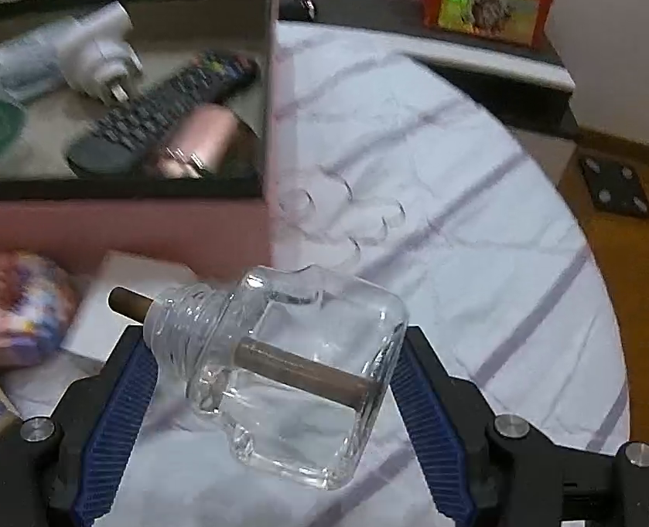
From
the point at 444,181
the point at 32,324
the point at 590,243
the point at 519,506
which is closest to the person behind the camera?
the point at 519,506

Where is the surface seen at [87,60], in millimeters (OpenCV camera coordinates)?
(-146, -125, 251)

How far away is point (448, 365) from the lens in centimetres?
18.7

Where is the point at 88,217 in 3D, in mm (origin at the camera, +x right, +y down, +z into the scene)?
(-92, -17, 171)

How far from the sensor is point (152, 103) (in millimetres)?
254

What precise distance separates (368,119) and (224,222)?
0.466 ft

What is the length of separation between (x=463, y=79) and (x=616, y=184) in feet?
2.466

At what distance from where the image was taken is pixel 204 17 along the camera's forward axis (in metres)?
0.321

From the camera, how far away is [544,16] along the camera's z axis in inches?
39.09

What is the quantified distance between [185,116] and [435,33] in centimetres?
100.3

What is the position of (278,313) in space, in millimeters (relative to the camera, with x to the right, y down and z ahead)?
(-11, 12, 111)

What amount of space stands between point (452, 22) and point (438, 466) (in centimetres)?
120.3

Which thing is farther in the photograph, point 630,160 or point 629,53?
point 630,160

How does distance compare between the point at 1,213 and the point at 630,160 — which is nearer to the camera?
the point at 1,213

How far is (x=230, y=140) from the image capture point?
0.667 ft

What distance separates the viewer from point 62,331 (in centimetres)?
17.2

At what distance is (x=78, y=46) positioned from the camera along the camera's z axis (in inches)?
9.81

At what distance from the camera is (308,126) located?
27.6cm

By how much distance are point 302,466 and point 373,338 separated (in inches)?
1.34

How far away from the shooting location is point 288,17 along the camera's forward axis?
40.46 inches

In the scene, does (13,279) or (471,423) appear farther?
(13,279)

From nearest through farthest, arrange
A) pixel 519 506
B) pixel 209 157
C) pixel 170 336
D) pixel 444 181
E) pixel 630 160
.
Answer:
pixel 519 506 < pixel 170 336 < pixel 209 157 < pixel 444 181 < pixel 630 160

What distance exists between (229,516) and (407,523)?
0.060 m
